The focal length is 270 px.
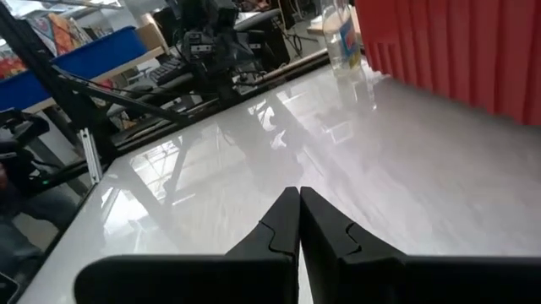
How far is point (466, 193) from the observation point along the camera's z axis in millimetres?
264

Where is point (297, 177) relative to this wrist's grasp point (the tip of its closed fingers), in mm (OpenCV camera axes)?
(27, 16, 275)

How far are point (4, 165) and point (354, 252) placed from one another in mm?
964

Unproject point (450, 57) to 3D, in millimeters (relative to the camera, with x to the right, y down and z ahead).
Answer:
(228, -122, 343)

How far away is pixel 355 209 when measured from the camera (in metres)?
0.300

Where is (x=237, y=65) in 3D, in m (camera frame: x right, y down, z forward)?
(-0.071, -0.181, 0.561)

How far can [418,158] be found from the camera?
0.327 metres

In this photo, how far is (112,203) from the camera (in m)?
0.538

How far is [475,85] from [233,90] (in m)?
0.542

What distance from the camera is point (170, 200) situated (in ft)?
1.522

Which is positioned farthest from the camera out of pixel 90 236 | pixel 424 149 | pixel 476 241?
pixel 90 236

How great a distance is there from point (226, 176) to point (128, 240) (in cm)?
17.6

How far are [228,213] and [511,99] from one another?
35.7cm

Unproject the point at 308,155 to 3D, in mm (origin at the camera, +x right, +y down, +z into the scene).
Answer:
(57, 4, 419)

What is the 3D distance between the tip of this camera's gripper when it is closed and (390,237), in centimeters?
18.8

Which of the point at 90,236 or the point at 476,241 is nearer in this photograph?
the point at 476,241

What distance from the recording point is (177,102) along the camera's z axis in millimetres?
780

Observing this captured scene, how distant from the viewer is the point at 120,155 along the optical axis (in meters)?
0.760

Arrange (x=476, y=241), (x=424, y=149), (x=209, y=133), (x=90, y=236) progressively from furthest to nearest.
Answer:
1. (x=209, y=133)
2. (x=90, y=236)
3. (x=424, y=149)
4. (x=476, y=241)

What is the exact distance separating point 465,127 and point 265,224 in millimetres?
369

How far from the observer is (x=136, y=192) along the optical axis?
538mm

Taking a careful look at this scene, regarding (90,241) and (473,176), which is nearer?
(473,176)

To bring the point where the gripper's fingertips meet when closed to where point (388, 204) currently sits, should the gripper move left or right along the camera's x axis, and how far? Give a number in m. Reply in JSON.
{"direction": "right", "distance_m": 0.113}

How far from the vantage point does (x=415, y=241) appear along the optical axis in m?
0.244

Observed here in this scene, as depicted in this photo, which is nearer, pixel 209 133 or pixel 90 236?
pixel 90 236

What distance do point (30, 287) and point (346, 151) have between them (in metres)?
0.508

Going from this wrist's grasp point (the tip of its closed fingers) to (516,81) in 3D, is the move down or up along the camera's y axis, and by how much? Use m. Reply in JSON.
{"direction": "up", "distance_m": 0.092}
